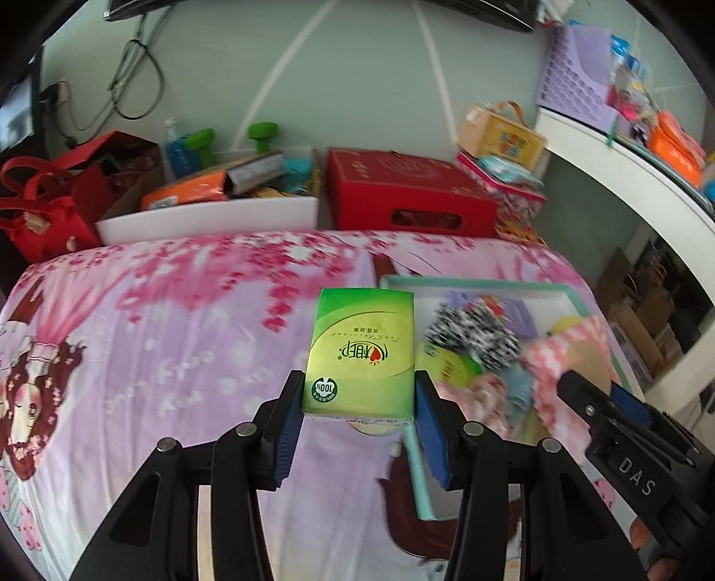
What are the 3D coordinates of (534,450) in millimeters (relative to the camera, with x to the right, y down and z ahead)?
(54, 44, 63)

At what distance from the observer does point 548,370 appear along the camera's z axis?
19.5 cm

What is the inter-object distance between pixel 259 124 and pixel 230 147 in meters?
0.11

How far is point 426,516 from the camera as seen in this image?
140mm

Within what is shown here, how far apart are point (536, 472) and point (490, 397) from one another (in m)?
0.14

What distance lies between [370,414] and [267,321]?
0.19 metres

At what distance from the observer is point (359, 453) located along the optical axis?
186 mm

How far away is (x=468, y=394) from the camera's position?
0.18 metres

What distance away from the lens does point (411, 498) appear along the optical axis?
164 millimetres

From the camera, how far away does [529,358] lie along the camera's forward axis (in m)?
0.21

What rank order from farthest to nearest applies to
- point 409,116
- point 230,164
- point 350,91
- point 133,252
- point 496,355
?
point 409,116
point 350,91
point 230,164
point 133,252
point 496,355

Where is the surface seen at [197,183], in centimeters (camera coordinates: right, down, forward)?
(-24.4, -19.1, 34.1)

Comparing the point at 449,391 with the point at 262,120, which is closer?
the point at 449,391

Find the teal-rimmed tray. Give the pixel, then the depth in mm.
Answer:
[473,282], 302 mm

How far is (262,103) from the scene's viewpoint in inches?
18.85

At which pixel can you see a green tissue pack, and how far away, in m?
(361, 352), 0.118 m

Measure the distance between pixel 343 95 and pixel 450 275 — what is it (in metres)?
0.50

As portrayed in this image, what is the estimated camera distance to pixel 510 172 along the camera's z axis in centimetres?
48.6

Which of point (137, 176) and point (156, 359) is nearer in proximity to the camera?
point (156, 359)

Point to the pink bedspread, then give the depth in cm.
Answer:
(178, 339), 23.0 cm
